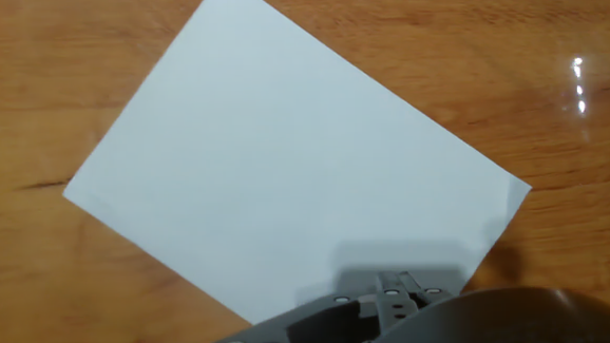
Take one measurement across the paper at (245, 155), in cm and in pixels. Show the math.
Real size ≈ 24.9 cm
Edges: (143, 84), (404, 266)
Apparent size = √((404 − 143)² + (266 − 84)²) = 318 px
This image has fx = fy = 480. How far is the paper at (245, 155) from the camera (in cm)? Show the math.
Depth = focal length × real size ÷ apparent size = 480 × 24.9 ÷ 318 = 37.6 cm
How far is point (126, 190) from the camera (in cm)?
36.9
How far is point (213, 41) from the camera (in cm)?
37.4
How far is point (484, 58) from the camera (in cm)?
38.2
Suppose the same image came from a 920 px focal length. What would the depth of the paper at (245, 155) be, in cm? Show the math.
Depth = focal length × real size ÷ apparent size = 920 × 24.9 ÷ 318 = 72.0 cm
